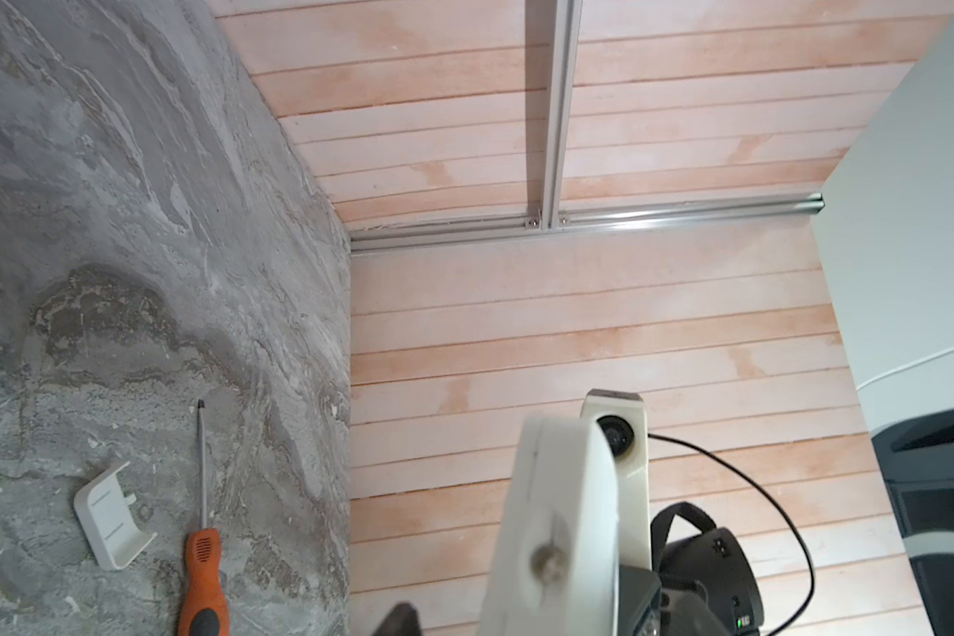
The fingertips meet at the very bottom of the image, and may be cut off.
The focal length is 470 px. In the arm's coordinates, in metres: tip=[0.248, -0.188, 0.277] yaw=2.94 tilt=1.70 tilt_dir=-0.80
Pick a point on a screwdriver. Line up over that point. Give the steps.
Screwdriver: pixel (201, 575)
Going straight down, the gripper lands: left of the image
Gap right in the image ≈ -0.078 m (as if seen from straight overhead; perspective puts the point's pixel right of the landing spot)
Gap up in the image ≈ 0.288 m
Image right, in the arm's axes = (cos(yaw), sin(yaw)) = (cos(2.94), sin(2.94)) = (-0.980, 0.200)
Image up, in the arm's axes = (-sin(yaw), cos(yaw)) = (-0.200, -0.980)
Move = gap right · image right + gap up · image up = -0.078 · (-0.980, 0.200) + 0.288 · (-0.200, -0.980) = (0.019, -0.298) m
Goal = tip + move = (0.248, -0.188) + (0.019, -0.298) = (0.267, -0.486) m
Length of the move = √(0.019² + (-0.298)²) = 0.299 m
Lined up before the move (within 0.02 m)? 0.299 ≥ 0.02, so no
